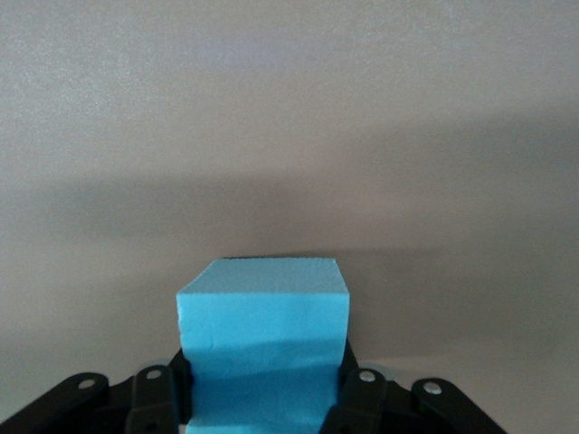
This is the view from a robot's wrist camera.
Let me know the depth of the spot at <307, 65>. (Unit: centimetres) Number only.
14.5
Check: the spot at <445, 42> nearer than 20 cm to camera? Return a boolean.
true
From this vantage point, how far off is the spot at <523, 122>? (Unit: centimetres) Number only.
14.8
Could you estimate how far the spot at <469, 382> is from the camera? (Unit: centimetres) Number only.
19.1
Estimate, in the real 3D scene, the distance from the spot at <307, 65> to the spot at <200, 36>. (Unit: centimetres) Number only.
4.5
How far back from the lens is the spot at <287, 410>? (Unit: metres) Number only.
0.123
